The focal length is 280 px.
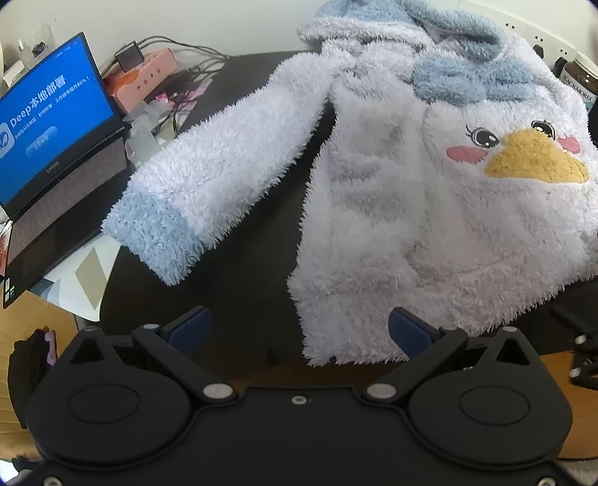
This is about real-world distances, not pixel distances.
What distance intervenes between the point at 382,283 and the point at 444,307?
0.181 feet

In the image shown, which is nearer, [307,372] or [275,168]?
[307,372]

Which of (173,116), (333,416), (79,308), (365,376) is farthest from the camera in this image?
(173,116)

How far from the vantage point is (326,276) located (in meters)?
0.193

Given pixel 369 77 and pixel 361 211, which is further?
pixel 369 77

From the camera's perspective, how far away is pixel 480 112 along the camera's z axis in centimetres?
30.0

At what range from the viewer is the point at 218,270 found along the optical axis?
0.799 ft

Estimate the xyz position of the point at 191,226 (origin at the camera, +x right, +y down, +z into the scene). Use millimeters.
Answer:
(-95, -15, 232)

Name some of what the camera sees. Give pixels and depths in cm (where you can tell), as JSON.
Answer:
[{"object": "fluffy white hooded jacket", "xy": [411, 209], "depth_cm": 21.6}, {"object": "open laptop", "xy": [49, 150]}, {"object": "pink power strip", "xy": [150, 75], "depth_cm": 44.0}, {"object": "dark table", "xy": [232, 299], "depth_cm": 22.9}, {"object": "dark jar", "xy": [579, 79]}]

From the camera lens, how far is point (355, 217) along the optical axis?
0.218m

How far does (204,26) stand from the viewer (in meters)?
0.440

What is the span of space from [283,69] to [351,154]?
204 mm

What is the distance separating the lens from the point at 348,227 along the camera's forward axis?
0.210 m

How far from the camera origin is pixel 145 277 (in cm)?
25.0

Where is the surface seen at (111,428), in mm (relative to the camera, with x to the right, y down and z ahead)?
(-40, 39, 39)

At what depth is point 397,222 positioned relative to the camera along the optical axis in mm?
211

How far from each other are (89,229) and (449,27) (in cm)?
59.5

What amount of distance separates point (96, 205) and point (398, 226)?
14.99 inches
